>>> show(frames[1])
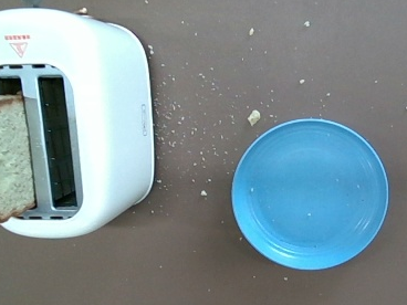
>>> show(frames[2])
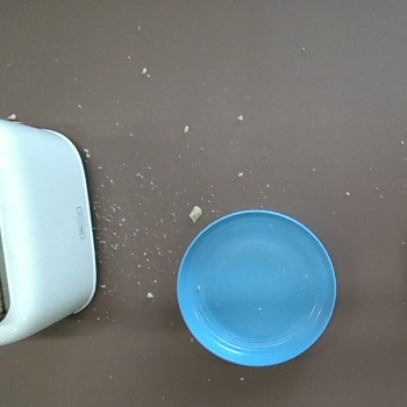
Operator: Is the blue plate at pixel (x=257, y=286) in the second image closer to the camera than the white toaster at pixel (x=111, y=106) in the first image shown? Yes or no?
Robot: No
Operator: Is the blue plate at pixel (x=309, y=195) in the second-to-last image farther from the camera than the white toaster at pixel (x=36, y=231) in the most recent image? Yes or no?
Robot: Yes
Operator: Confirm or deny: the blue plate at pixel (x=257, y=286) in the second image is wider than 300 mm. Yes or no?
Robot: No
